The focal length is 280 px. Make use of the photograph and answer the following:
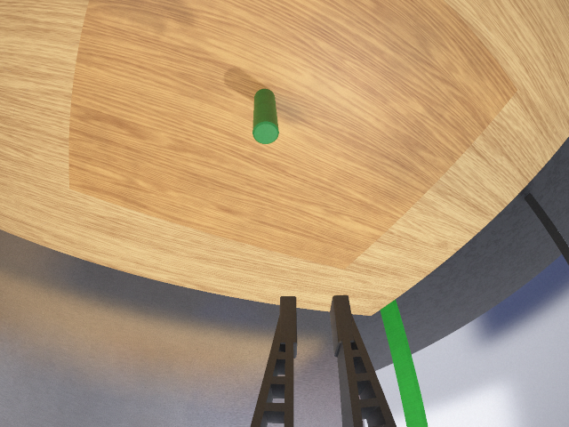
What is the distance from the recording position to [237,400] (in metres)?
0.502

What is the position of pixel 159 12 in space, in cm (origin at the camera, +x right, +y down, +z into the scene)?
(-11.2, -18.1, 19.4)

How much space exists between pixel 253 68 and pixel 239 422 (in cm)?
61.1

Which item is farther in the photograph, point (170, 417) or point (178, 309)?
point (178, 309)

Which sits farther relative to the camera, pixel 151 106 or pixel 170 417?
pixel 170 417

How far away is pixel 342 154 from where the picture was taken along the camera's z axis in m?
0.325

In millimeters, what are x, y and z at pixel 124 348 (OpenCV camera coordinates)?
(-325, 272, 467)

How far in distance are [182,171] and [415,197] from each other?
321mm

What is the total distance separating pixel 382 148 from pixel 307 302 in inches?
15.09

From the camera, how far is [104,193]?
0.336 m

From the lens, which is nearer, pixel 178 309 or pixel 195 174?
pixel 195 174

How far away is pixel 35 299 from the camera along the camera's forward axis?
0.418 meters

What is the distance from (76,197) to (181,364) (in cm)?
38.6

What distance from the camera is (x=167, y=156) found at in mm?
307

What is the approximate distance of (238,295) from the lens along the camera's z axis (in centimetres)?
54.7

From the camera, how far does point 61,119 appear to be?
0.822ft

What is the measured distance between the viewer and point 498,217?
1827 millimetres
